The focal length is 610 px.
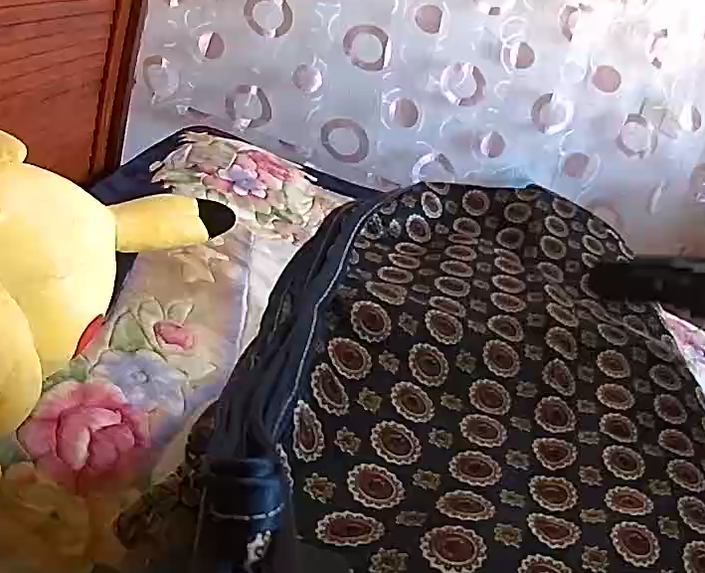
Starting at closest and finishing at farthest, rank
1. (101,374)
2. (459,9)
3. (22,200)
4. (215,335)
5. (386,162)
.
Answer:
1. (22,200)
2. (101,374)
3. (215,335)
4. (459,9)
5. (386,162)

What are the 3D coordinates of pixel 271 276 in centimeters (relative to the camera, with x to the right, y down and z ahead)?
(-12.5, -1.7, 95.4)

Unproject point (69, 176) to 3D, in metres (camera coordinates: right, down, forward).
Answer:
(-0.473, -0.197, 0.958)

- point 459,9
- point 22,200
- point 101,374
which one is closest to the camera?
point 22,200

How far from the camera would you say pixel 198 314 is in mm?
735

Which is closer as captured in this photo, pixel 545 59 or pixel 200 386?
pixel 200 386

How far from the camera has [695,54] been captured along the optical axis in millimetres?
1767

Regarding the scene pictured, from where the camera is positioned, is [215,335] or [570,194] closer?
[215,335]

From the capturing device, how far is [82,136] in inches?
38.25

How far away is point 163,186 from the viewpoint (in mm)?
1060

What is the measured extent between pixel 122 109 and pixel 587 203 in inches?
62.27

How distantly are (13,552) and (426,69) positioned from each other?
1.85 metres

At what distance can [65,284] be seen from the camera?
0.47m

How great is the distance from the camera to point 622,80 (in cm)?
185.3

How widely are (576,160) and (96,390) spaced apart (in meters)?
1.85

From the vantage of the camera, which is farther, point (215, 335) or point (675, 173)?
point (675, 173)

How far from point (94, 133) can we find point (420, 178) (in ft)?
4.07

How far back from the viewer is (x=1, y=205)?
44.4 centimetres

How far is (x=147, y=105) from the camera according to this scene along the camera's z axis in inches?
78.17

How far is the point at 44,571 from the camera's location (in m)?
0.34

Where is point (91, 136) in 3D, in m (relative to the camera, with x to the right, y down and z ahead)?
(-0.455, -0.279, 1.013)

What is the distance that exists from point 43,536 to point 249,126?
1798 millimetres

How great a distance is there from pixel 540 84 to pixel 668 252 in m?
0.77
